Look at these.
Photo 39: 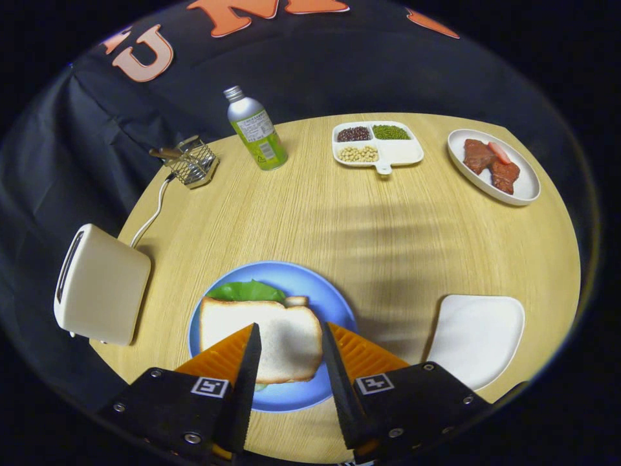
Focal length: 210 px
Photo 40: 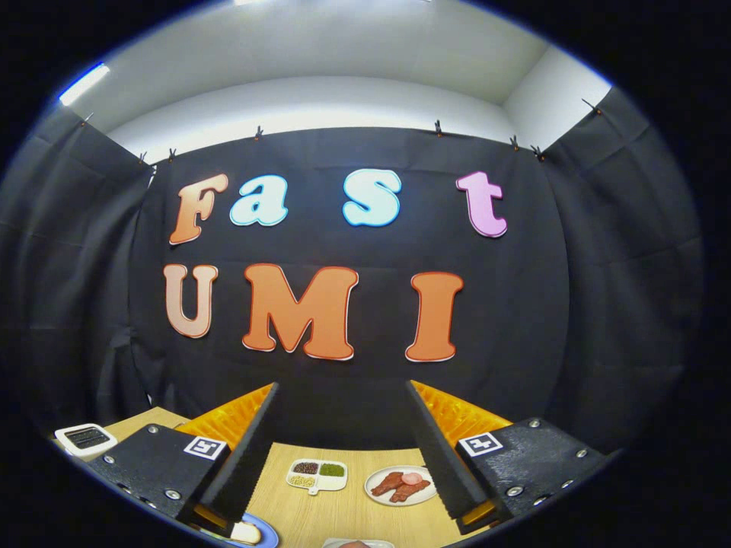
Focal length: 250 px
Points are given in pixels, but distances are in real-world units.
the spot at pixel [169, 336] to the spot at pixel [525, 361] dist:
137 cm.
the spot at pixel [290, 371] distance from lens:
69 cm.
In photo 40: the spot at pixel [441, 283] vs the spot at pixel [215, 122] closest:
The spot at pixel [441, 283].
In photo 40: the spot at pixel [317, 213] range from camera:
78 cm.
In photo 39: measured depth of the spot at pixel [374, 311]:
21 cm.
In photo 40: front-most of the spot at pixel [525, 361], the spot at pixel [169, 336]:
The spot at pixel [525, 361].
